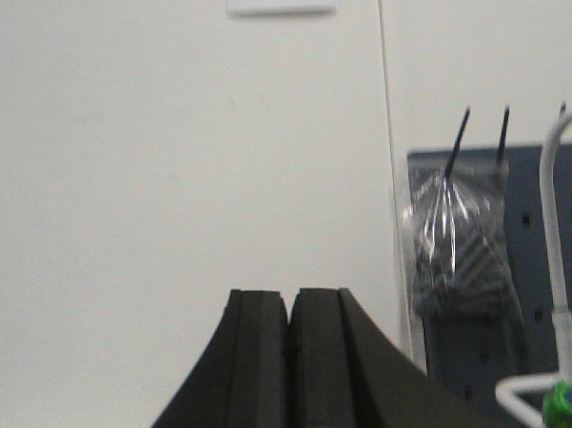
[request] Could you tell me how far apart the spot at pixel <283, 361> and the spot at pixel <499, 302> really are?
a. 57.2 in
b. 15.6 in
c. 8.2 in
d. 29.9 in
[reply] d. 29.9 in
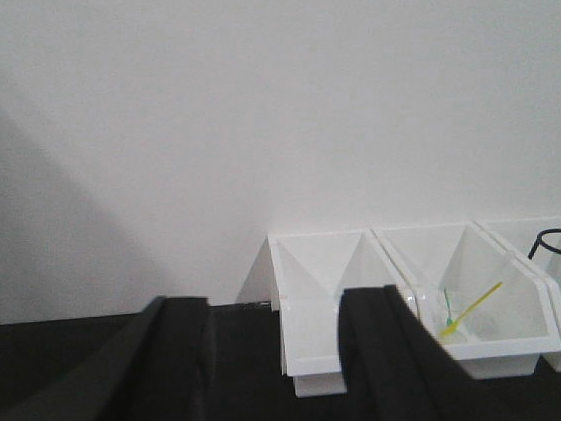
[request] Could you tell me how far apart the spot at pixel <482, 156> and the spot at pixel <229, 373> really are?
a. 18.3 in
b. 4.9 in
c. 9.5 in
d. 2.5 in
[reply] a. 18.3 in
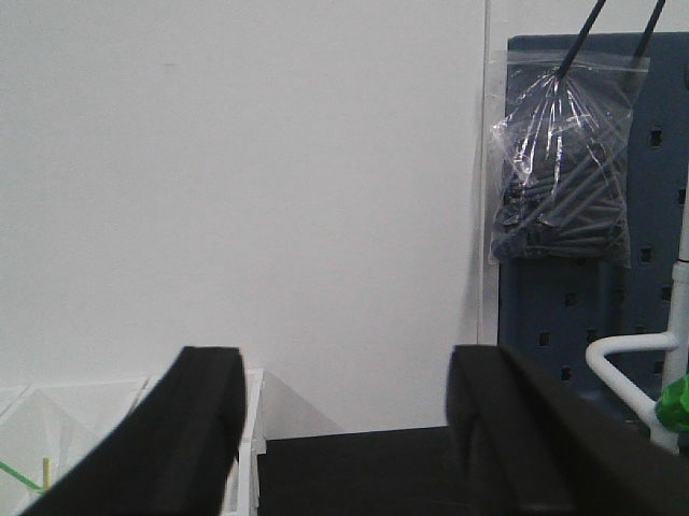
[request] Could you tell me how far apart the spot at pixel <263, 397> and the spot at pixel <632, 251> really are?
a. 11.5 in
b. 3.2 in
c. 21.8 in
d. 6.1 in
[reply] c. 21.8 in
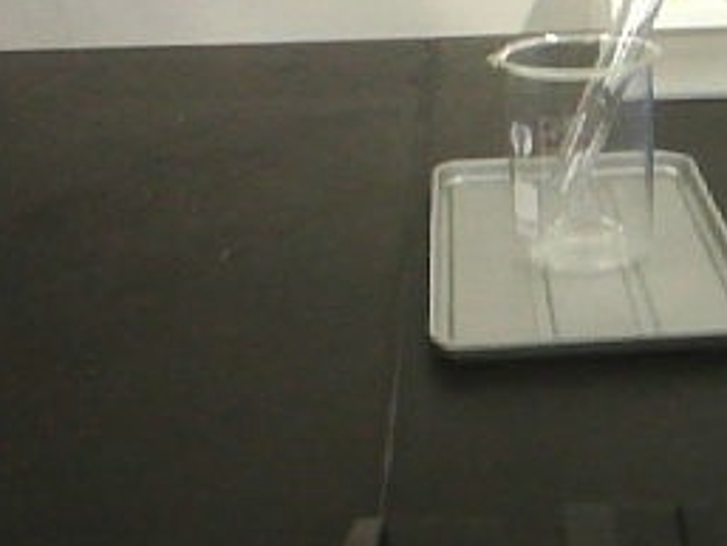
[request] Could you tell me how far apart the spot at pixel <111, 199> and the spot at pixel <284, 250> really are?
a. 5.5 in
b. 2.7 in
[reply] a. 5.5 in
